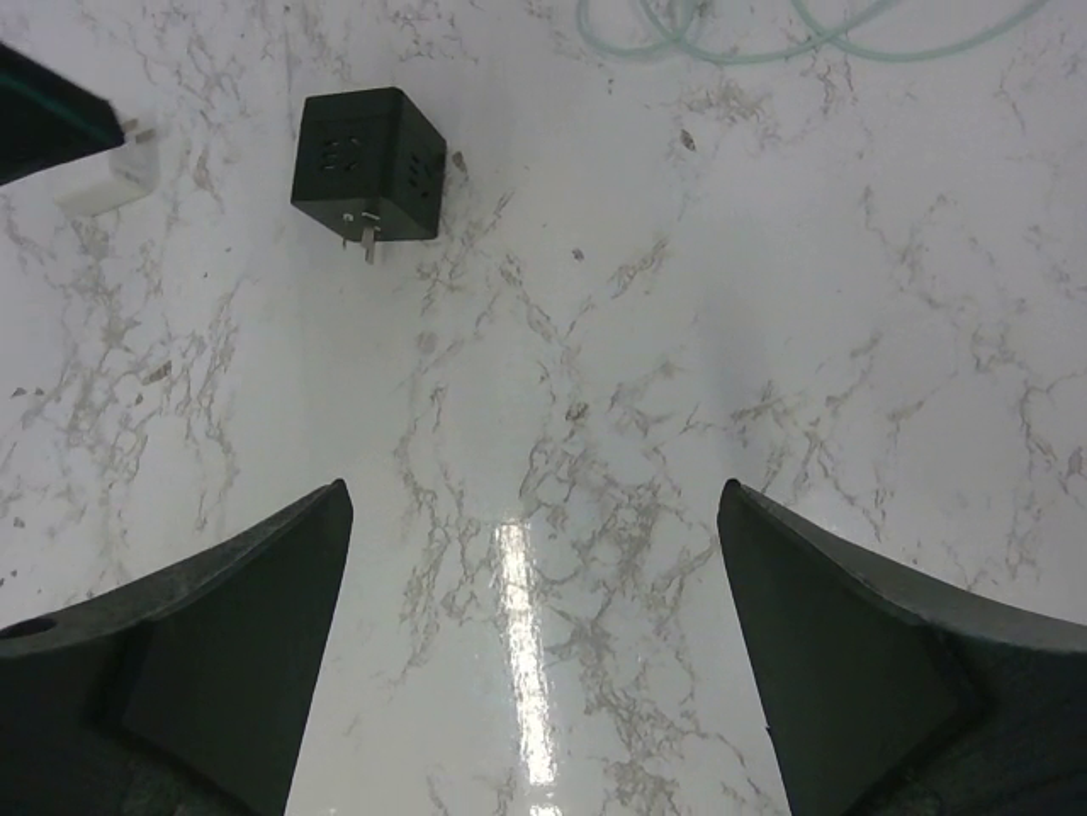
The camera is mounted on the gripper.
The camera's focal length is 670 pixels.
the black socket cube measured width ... 77 mm
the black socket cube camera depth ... 328 mm
